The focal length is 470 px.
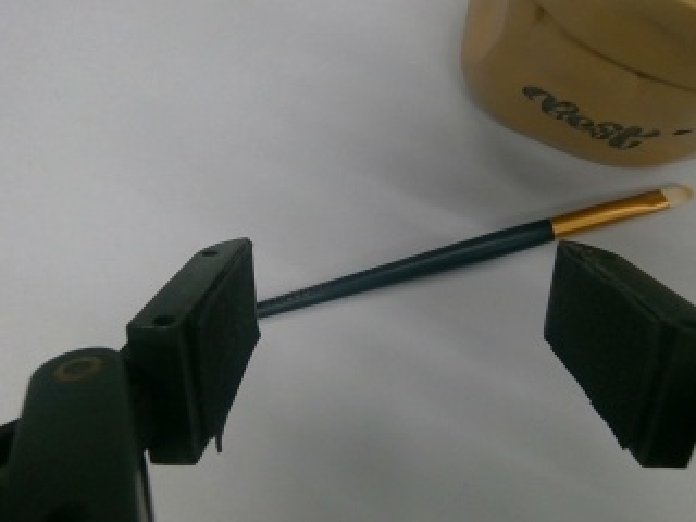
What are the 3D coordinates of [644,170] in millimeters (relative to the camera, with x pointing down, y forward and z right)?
(-29, 146, 94)

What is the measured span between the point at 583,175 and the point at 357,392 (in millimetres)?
102

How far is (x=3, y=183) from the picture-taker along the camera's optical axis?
0.181 m

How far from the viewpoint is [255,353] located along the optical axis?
162 millimetres

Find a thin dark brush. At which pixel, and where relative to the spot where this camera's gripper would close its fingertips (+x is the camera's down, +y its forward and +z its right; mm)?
(427, 262), offset (-6, 39, 13)

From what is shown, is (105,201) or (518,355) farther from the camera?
(105,201)

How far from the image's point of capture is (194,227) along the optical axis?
0.552 ft

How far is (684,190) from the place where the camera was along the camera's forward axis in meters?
0.143

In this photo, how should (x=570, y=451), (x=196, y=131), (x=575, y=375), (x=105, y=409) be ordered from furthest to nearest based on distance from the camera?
(x=196, y=131) → (x=570, y=451) → (x=575, y=375) → (x=105, y=409)

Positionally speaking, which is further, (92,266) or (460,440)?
(92,266)

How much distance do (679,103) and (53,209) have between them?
196mm

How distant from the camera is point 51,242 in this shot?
0.578ft

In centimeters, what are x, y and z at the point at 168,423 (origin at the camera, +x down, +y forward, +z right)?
(2.4, 7.2, -2.7)

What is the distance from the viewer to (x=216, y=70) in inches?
6.74

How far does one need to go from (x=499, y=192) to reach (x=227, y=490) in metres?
0.135

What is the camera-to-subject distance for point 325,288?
0.156m

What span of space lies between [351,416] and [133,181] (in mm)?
113

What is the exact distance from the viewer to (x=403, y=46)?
0.529 feet

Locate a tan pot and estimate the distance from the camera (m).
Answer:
(610, 98), 0.104 m
